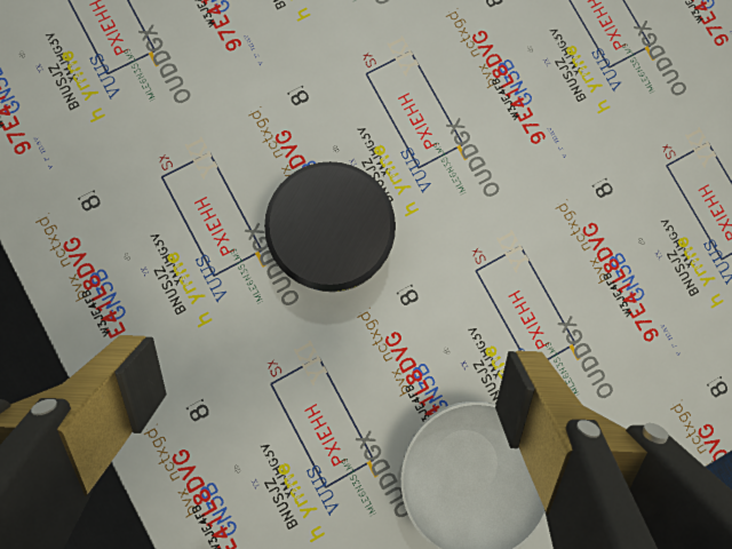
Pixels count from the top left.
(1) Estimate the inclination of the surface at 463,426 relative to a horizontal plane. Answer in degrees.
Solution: around 25 degrees
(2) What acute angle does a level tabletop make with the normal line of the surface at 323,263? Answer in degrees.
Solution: around 90 degrees
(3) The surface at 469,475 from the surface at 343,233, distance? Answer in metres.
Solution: around 0.19 m
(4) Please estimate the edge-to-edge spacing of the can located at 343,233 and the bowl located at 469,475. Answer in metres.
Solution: around 0.10 m
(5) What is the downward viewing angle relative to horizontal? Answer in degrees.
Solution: around 86 degrees
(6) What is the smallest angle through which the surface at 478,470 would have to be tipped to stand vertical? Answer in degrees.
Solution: around 90 degrees
